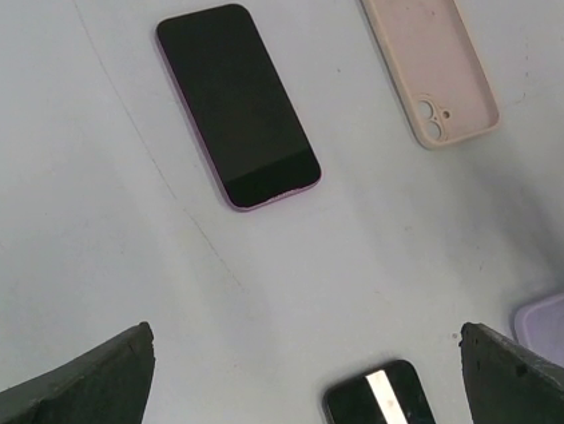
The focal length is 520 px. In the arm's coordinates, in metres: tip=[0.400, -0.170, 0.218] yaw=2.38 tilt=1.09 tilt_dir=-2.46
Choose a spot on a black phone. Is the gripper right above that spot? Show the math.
Black phone: pixel (238, 103)
Where the gripper would land: (239, 359)
Gap right in the picture ≈ -0.005 m
Gap up in the picture ≈ 0.175 m
Picture right, in the arm's axes = (cos(yaw), sin(yaw)) = (cos(2.38), sin(2.38)) = (-0.724, 0.690)
Picture up, in the arm's axes = (-sin(yaw), cos(yaw)) = (-0.690, -0.724)
Move = gap right · picture right + gap up · picture up = -0.005 · (-0.724, 0.690) + 0.175 · (-0.690, -0.724) = (-0.117, -0.130) m
Goal = tip + move = (0.400, -0.170) + (-0.117, -0.130) = (0.283, -0.300) m
Length of the move = √((-0.117)² + (-0.130)²) = 0.175 m
Lined up (within 0.02 m)? 0.175 ≥ 0.02, so no
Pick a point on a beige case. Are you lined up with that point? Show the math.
Beige case: pixel (410, 8)
Where the gripper would land: (239, 359)
Gap right in the picture ≈ 0.131 m
Gap up in the picture ≈ 0.277 m
Picture right, in the arm's axes = (cos(yaw), sin(yaw)) = (cos(2.38), sin(2.38)) = (-0.724, 0.690)
Picture up, in the arm's axes = (-sin(yaw), cos(yaw)) = (-0.690, -0.724)
Move = gap right · picture right + gap up · picture up = 0.131 · (-0.724, 0.690) + 0.277 · (-0.690, -0.724) = (-0.286, -0.110) m
Goal = tip + move = (0.400, -0.170) + (-0.286, -0.110) = (0.114, -0.280) m
Length of the move = √((-0.286)² + (-0.110)²) = 0.306 m
Lined up (within 0.02 m)? 0.306 ≥ 0.02, so no
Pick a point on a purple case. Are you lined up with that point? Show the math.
Purple case: pixel (556, 327)
Where the gripper would land: (239, 359)
Gap right in the picture ≈ 0.247 m
Gap up in the picture ≈ 0.025 m
Picture right, in the arm's axes = (cos(yaw), sin(yaw)) = (cos(2.38), sin(2.38)) = (-0.724, 0.690)
Picture up, in the arm's axes = (-sin(yaw), cos(yaw)) = (-0.690, -0.724)
Move = gap right · picture right + gap up · picture up = 0.247 · (-0.724, 0.690) + 0.025 · (-0.690, -0.724) = (-0.196, 0.152) m
Goal = tip + move = (0.400, -0.170) + (-0.196, 0.152) = (0.204, -0.018) m
Length of the move = √((-0.196)² + 0.152²) = 0.248 m
Lined up (within 0.02 m)? 0.248 ≥ 0.02, so no
